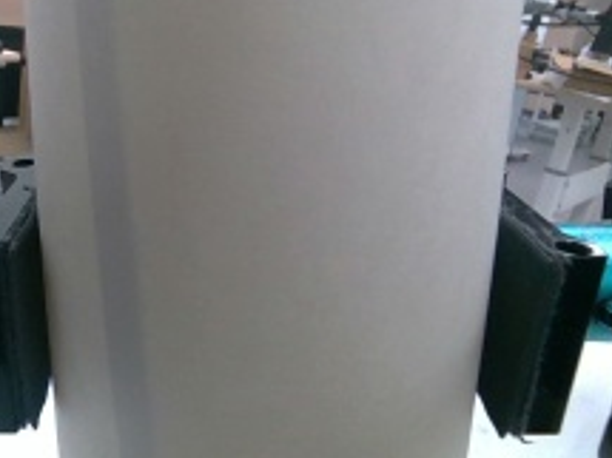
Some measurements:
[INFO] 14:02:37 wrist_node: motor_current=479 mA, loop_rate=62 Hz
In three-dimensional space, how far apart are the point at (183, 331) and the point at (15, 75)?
2.880 m

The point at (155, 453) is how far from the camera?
0.074 m

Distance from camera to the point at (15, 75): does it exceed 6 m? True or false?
false

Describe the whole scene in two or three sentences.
A large, smooth, pale grey object with a darker vertical stripe near its left side fills most of the view, with a black gripper jaw on either side of it. Behind it is a blurry indoor space with light-coloured furniture at the upper right, and something teal is visible at the right edge.

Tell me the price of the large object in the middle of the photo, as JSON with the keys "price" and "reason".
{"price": null, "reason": "The photo doesn't show what the object costs, so I can't tell."}

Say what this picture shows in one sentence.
It shows a close-up of a plain greyish object between two black gripper jaws in a cluttered indoor workspace.

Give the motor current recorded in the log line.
The motor current recorded is 479 mA.

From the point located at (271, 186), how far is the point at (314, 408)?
0.027 m

